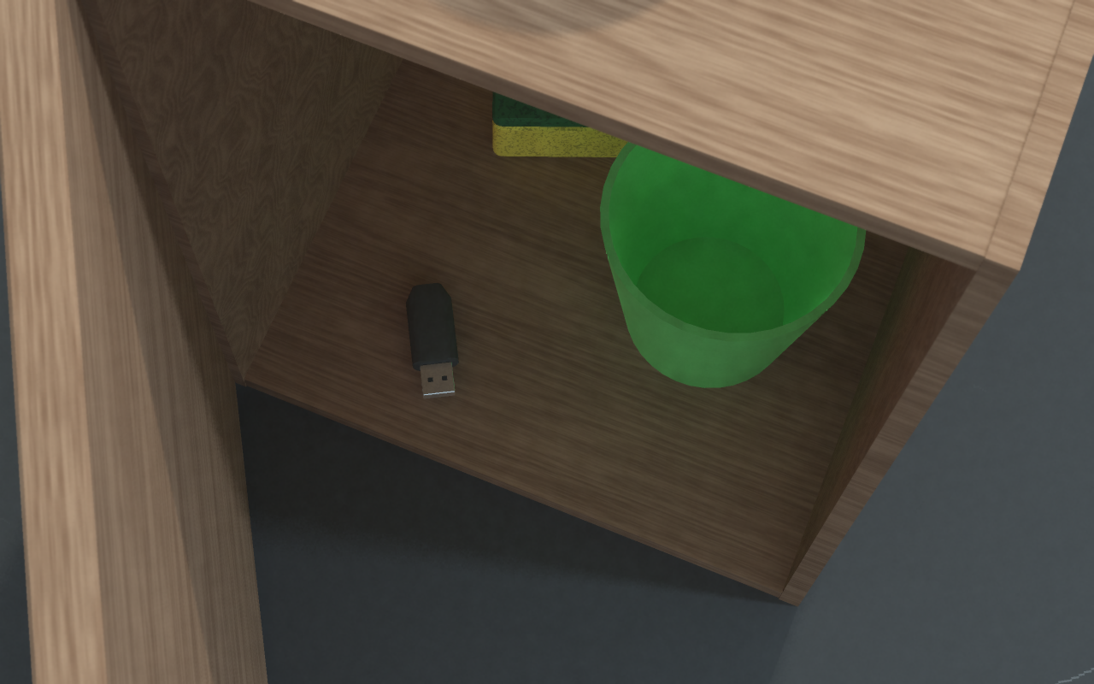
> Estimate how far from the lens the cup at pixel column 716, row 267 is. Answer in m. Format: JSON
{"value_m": 0.709}
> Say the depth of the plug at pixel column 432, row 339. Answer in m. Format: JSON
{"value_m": 0.689}
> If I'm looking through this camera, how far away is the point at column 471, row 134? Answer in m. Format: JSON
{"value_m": 0.731}
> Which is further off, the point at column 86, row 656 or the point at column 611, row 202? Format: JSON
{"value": "point at column 611, row 202"}
